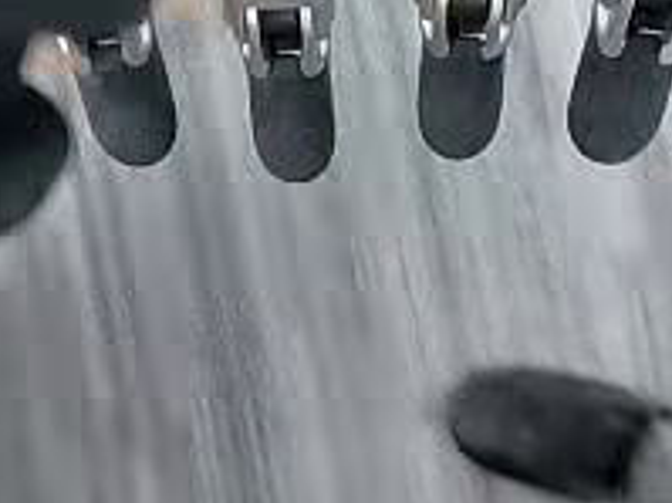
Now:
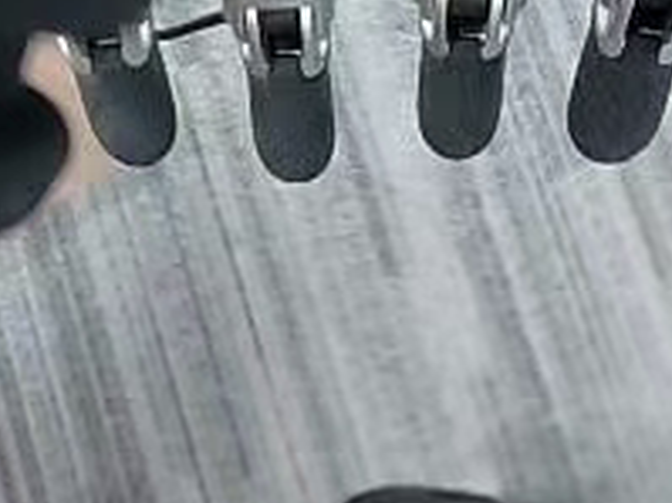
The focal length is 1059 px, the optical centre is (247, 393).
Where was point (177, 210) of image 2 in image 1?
hidden
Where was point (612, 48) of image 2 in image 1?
on the gripper
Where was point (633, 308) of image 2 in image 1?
out of view
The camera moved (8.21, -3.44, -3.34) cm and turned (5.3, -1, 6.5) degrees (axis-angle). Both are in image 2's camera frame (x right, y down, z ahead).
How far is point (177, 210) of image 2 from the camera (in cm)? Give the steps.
In image 1: hidden, so can't triangulate
Depth ≈ 69.5 cm
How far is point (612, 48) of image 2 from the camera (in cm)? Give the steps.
In image 1: it moves with the camera, so can't triangulate
Depth ≈ 15.7 cm
